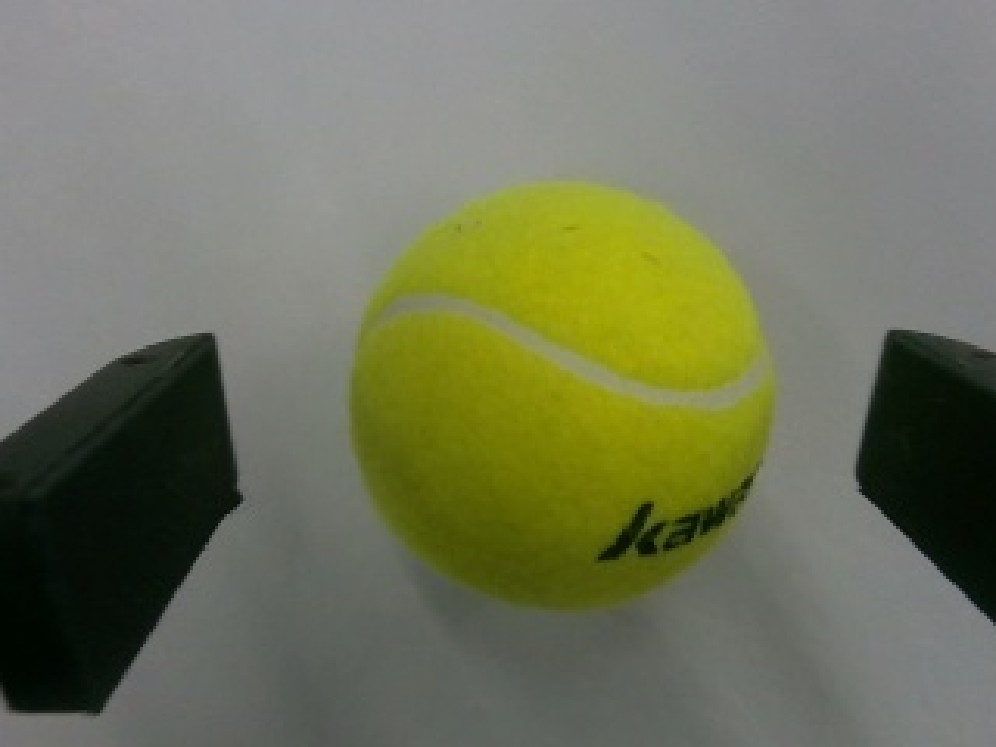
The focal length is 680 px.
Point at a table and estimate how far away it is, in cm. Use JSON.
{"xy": [73, 154], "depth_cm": 15.1}
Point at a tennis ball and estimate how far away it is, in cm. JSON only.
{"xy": [561, 387], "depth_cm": 8.1}
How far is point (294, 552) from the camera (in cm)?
14.4
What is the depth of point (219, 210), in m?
0.15
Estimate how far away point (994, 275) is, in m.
0.15
